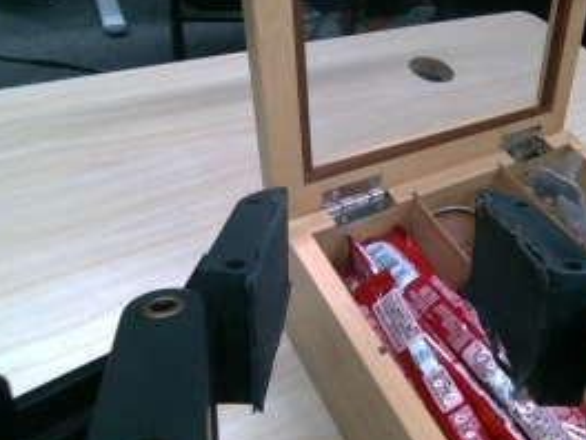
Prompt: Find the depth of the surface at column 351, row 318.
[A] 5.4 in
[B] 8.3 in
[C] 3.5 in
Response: B

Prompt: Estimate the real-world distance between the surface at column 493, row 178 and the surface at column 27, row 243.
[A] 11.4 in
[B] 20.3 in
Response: A

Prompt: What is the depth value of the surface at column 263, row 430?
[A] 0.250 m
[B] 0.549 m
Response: A

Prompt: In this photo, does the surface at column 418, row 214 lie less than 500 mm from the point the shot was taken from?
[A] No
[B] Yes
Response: B

